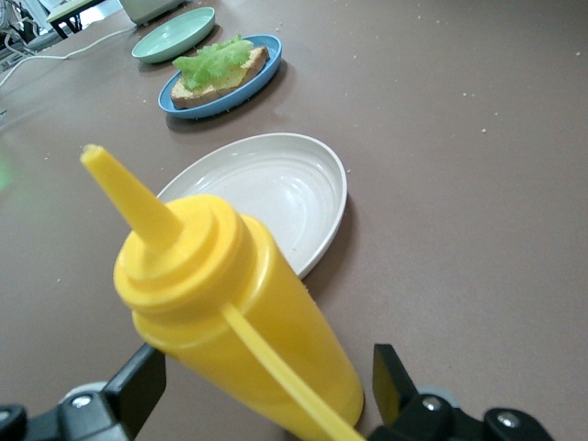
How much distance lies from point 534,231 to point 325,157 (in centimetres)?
16.6

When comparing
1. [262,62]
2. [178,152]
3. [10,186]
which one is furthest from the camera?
[10,186]

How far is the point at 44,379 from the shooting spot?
28.3 centimetres

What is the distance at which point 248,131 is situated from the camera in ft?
1.398

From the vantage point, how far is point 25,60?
1357 millimetres

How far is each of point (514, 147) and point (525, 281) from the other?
4.68 inches

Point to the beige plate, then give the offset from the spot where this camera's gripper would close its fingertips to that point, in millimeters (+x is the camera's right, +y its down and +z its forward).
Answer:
(266, 193), offset (-16, -86, 165)

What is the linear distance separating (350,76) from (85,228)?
1.186ft

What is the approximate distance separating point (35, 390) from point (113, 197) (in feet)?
0.960

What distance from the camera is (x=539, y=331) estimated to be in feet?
0.606

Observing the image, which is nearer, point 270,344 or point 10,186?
point 270,344

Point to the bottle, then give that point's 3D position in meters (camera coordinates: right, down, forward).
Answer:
[244, 313], at (-0.013, 0.023, 0.089)

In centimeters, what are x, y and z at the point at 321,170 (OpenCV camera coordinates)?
(2.2, -4.5, 31.3)

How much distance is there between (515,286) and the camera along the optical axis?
20.4 centimetres

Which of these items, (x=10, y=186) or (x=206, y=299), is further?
(x=10, y=186)

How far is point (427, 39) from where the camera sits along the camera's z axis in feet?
1.390

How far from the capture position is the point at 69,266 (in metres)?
0.373

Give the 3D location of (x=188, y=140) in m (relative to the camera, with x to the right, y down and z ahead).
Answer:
(-0.141, -0.108, 0.466)

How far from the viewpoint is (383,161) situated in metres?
0.312
